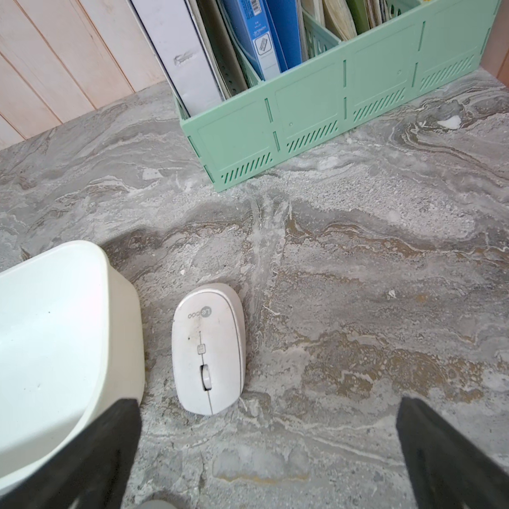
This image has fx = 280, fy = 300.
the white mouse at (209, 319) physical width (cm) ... 6
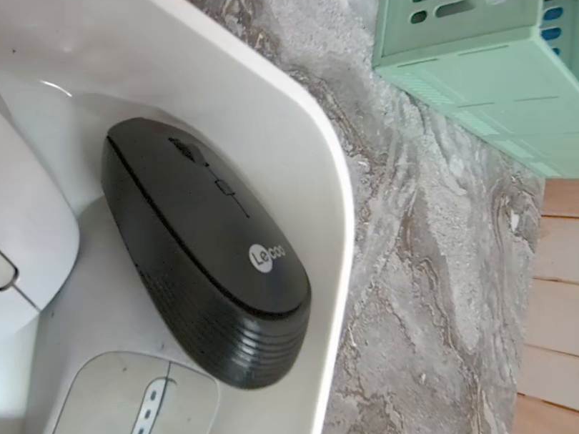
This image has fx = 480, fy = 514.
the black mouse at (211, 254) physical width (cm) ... 5
